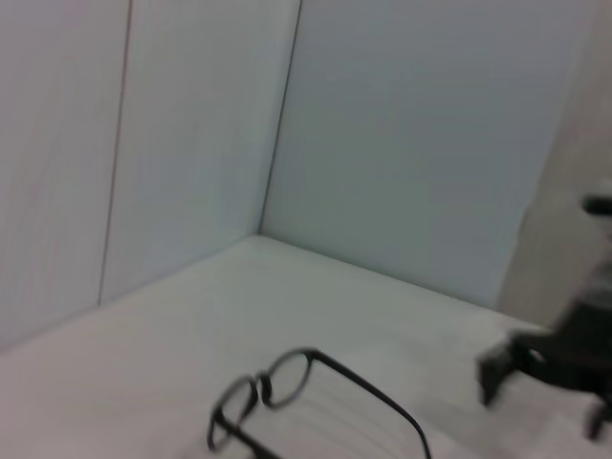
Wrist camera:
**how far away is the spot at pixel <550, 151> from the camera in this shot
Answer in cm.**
80.8 cm.

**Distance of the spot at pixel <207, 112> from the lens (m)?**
0.696 m.

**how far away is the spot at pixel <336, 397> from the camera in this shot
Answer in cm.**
55.2 cm.

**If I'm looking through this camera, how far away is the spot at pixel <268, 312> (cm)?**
69.2 cm.

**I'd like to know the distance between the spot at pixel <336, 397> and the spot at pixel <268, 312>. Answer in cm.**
16.8 cm.

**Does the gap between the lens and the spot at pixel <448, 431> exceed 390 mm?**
Yes.

